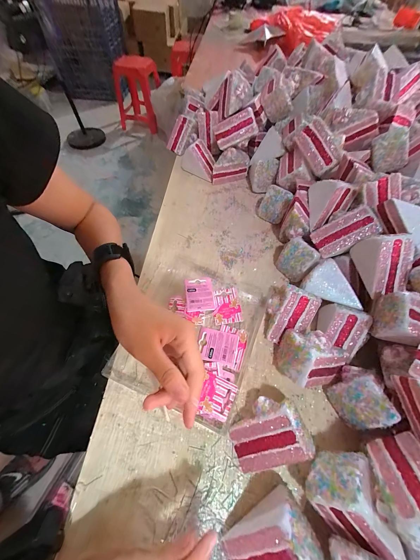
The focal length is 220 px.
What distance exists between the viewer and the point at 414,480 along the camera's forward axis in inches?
7.40

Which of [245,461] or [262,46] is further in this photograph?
[262,46]

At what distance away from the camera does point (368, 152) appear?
1.347 feet

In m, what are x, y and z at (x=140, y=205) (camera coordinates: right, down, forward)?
(-0.468, -0.501, 1.489)

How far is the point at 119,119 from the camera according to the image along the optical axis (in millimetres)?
2059

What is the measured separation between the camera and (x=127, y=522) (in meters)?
0.235

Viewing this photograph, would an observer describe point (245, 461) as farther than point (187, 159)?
No

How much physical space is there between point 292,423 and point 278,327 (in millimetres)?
123

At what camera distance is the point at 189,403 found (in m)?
0.193

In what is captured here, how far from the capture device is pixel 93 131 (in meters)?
1.969

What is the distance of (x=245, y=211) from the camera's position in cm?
47.9

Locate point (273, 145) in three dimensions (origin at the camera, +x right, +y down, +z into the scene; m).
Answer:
(0.138, -0.294, 0.483)

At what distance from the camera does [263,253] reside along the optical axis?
0.423m

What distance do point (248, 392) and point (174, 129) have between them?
620 mm

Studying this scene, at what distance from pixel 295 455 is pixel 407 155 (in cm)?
51.6

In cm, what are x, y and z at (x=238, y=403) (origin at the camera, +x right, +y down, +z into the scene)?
(3.8, 16.6, 29.5)

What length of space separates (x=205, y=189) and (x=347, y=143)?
0.290m

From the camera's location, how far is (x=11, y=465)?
0.719 meters

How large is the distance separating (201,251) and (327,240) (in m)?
0.216

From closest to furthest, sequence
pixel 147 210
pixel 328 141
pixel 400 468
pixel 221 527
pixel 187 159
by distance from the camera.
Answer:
pixel 400 468
pixel 221 527
pixel 328 141
pixel 187 159
pixel 147 210

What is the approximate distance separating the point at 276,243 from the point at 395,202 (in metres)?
0.185

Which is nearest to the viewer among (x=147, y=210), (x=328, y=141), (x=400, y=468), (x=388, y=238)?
(x=400, y=468)

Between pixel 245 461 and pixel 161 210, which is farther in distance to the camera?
pixel 161 210
